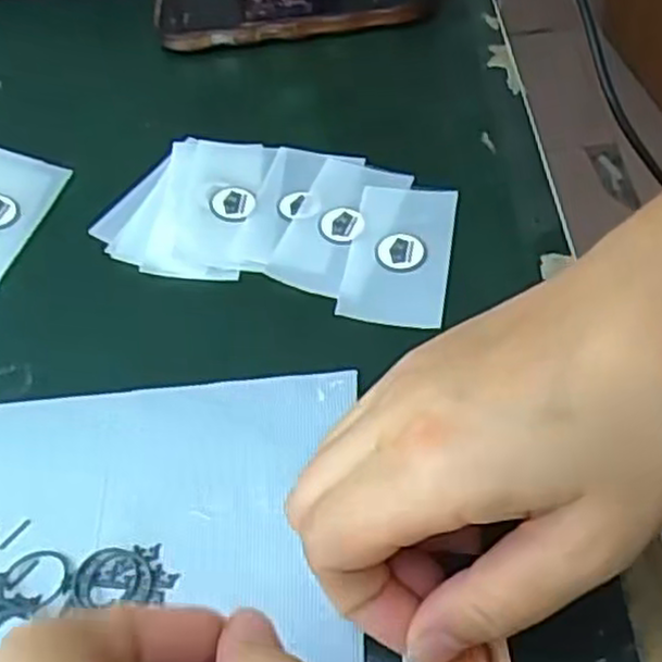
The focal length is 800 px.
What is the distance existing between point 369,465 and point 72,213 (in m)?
0.228

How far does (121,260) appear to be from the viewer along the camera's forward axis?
1.104 ft

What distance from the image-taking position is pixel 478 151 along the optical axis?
13.93 inches

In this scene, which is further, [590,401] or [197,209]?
[197,209]

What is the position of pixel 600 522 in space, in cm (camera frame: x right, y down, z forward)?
(6.2, 4.4, 18.0)

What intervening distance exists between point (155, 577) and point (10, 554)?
50mm

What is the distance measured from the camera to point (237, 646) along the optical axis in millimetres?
177

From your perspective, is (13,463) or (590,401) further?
(13,463)

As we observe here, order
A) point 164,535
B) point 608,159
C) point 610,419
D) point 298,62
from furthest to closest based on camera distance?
point 608,159
point 298,62
point 164,535
point 610,419

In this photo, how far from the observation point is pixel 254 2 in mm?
437

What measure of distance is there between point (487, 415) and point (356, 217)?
0.169 m

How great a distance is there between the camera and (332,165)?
358 mm

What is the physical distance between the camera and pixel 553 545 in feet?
0.617

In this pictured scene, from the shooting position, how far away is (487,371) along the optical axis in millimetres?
191

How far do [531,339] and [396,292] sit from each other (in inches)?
4.72

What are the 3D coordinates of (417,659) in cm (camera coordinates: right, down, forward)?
(2.3, 8.7, 21.2)

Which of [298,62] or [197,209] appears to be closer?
[197,209]

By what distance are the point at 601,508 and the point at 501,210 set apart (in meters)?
0.178

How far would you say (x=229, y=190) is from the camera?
349 mm

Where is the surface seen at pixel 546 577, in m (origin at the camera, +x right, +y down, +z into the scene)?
(0.051, 0.059, 0.189)

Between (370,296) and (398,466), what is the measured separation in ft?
0.430

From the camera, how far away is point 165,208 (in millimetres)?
347

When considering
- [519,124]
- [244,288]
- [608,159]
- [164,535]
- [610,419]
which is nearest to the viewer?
[610,419]
